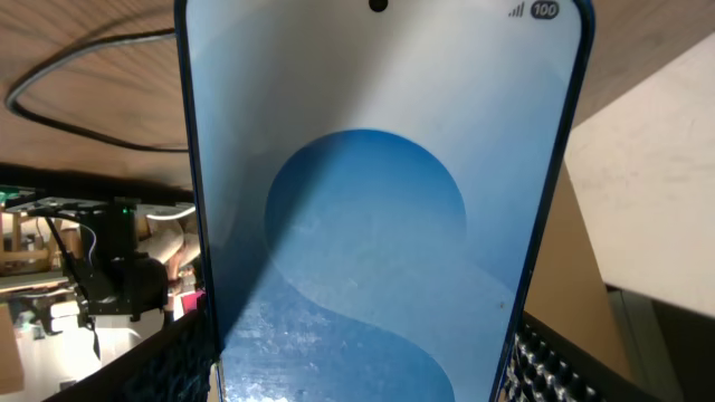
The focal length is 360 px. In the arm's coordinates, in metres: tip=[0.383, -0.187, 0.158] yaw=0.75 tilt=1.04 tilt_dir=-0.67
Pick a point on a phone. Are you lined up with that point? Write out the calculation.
Phone: at (381, 107)
Spot straight below the gripper: (356, 329)
Error right in the picture: about 0.017 m
Error up in the picture: about 0.031 m
Picture right, in the arm's axes = (cos(yaw), sin(yaw)) = (cos(0.75), sin(0.75)) = (0.732, 0.682)
Picture up, in the arm's axes = (-sin(yaw), cos(yaw)) = (-0.682, 0.732)
Move = error right * picture right + error up * picture up = 0.017 * (0.732, 0.682) + 0.031 * (-0.682, 0.732) = (-0.009, 0.034) m
Target = tip + move = (0.383, -0.187) + (-0.009, 0.034) = (0.374, -0.153) m
Length of the move = sqrt((-0.009)^2 + 0.034^2) = 0.035 m
Lined up (within 0.02 m)? 0.035 >= 0.02, so no
